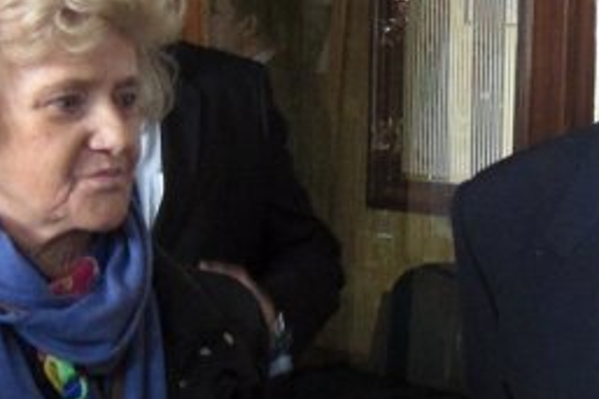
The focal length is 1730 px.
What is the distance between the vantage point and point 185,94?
114 inches

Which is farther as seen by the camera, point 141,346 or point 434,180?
point 434,180

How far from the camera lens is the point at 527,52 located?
3698 mm

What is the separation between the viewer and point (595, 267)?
1.81 meters

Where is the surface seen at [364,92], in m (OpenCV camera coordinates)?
(0.14, -0.23, 3.64)

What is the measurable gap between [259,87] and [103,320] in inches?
50.0

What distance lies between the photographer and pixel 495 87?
147 inches

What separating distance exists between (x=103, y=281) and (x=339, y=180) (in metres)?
1.75

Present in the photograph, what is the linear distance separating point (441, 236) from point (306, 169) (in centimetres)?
37

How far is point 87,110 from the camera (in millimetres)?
1865

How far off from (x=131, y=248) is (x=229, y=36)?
1480 mm

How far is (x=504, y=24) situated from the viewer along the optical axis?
371 centimetres

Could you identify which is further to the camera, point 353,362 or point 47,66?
point 353,362

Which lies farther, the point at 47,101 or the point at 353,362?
the point at 353,362

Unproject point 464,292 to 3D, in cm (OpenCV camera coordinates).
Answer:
(20, 11, 206)

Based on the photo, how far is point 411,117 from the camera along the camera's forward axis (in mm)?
3701

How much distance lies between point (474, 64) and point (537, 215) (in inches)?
72.0

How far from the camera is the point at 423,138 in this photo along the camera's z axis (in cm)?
372

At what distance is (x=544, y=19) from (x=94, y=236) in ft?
6.43

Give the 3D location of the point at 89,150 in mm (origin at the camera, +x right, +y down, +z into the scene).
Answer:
(-223, -52, 1861)

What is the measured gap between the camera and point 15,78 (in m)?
1.84
